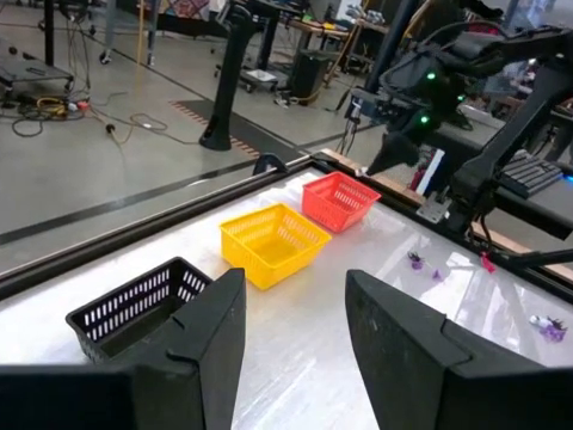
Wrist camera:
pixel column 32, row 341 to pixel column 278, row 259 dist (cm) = 35
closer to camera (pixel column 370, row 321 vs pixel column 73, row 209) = pixel column 370, row 321
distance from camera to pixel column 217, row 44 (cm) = 561
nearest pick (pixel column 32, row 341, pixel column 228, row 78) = pixel column 32, row 341
